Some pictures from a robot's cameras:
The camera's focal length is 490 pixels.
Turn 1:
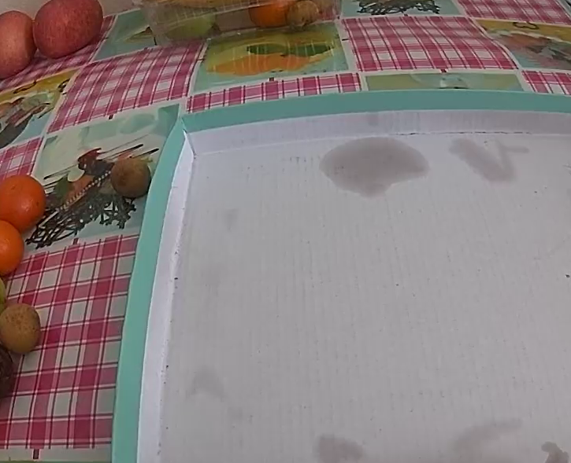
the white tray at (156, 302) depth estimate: 22.6 cm
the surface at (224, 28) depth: 42.1 cm
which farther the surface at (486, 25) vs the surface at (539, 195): the surface at (486, 25)
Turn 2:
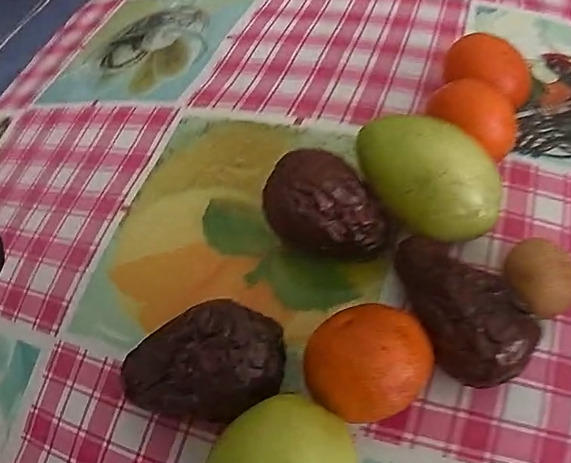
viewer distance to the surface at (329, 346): 12.7 cm
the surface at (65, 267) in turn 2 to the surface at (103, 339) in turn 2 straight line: 4.4 cm
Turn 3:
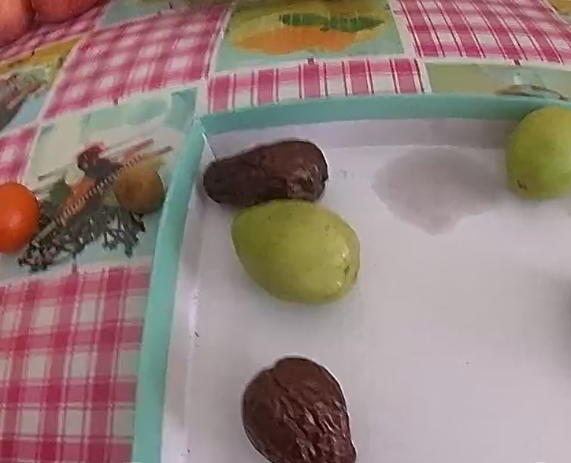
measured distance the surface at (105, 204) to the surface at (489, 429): 21.9 cm
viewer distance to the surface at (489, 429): 15.5 cm
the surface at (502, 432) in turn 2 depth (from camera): 12.8 cm
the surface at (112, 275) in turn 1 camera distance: 25.6 cm
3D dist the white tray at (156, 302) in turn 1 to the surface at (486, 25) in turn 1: 38.5 cm
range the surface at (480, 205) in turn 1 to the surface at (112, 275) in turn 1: 20.5 cm
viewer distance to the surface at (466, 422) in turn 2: 13.2 cm
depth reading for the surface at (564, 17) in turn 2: 23.5 cm
